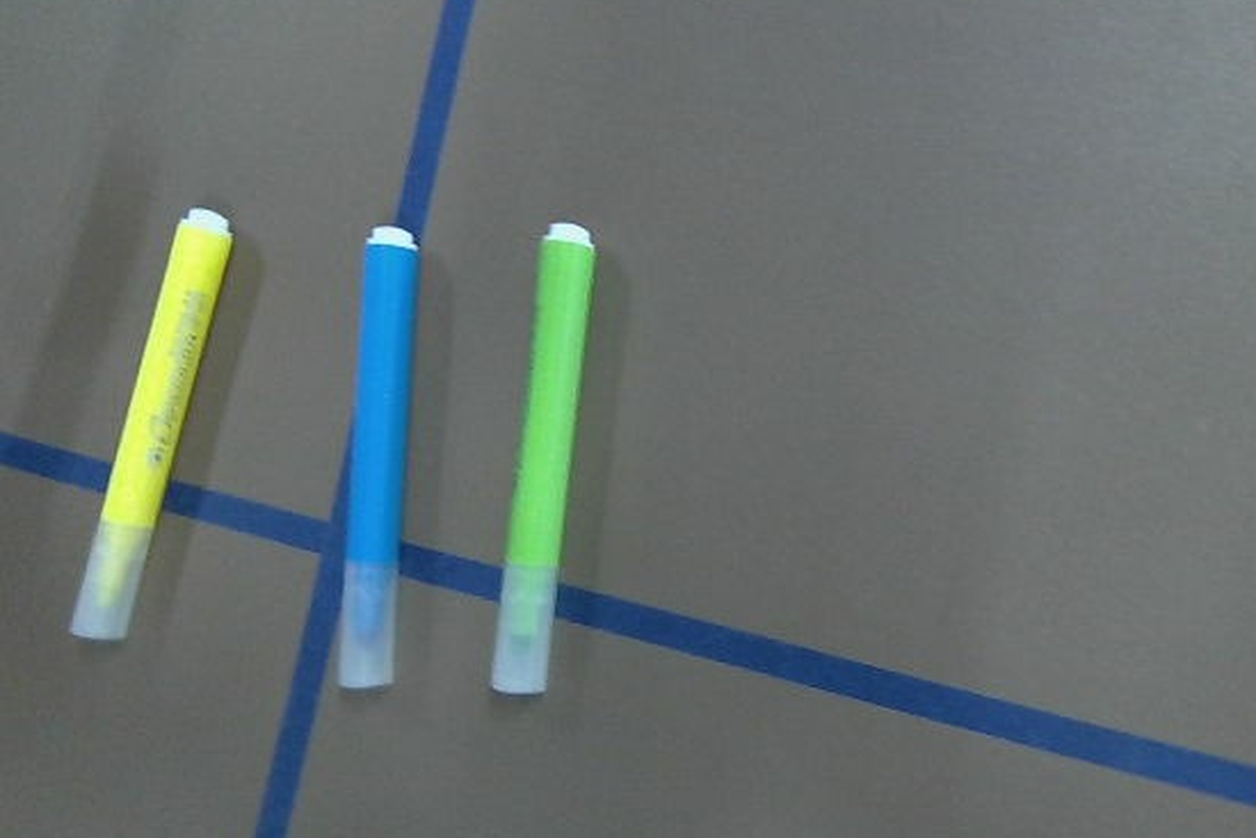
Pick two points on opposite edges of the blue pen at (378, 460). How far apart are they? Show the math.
True span ≈ 13.3 cm
Opposite edges: (364, 685), (394, 227)
Span in pixels = √((394 − 364)² + (685 − 227)²) = 459 px
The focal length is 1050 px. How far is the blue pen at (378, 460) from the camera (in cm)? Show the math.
Distance = focal length × true span / span in pixels = 1050 × 13.3 / 459 = 30.4 cm
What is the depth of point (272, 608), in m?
0.312
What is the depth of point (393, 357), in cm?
30.4
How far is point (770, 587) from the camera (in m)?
0.294
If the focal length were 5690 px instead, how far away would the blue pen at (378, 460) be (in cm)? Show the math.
Distance = focal length × true span / span in pixels = 5690 × 13.3 / 459 = 164.9 cm
